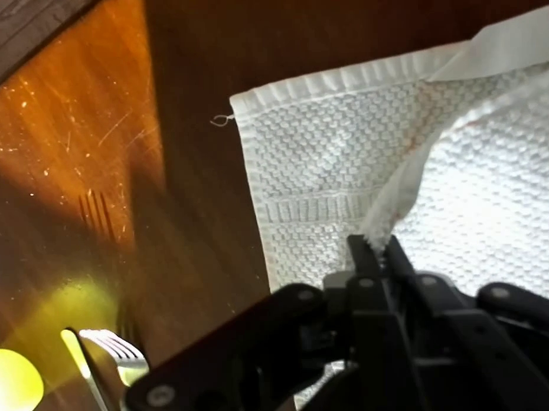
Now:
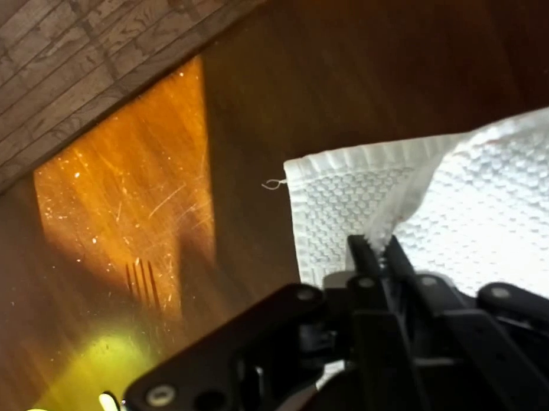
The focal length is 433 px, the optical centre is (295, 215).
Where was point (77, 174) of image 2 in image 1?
[23, 104]
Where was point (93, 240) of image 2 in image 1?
[45, 173]
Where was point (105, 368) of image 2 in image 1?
[65, 304]
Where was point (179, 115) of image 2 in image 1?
[122, 37]
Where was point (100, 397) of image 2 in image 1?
[62, 333]
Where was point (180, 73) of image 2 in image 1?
out of view
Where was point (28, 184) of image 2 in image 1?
out of view
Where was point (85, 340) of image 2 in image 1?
[43, 277]
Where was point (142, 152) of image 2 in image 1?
[88, 77]
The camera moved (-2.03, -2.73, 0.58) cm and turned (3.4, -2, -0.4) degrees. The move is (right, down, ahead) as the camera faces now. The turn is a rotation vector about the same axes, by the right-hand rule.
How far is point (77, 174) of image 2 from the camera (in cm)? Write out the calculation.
In image 1: (23, 104)
Lens distortion: small
Without the rotation = (23, 104) rotated by (-3.4, 2, 0.4) degrees = (48, 131)
Parallax in y = 131 - 174 = -43 px
Pixels from centre = 131 - 215 = -84 px
Depth = (focal length * move down - pixels from centre * move ahead) / parallax = (433 * (-2.73) - (-84) * 0.58) / (-43) = (-1182.09 - (-48.72)) / (-43) = -1133.37 / (-43) = 26.4 cm
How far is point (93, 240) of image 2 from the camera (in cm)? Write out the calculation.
In image 1: (45, 173)
Lens distortion: small
Without the rotation = (45, 173) rotated by (-3.4, 2, 0.4) degrees = (66, 198)
Parallax in y = 198 - 240 = -42 px
Pixels from centre = 198 - 215 = -17 px
Depth = (focal length * move down - pixels from centre * move ahead) / parallax = (433 * (-2.73) - (-17) * 0.58) / (-42) = (-1182.09 - (-9.86)) / (-42) = -1172.23 / (-42) = 27.9 cm
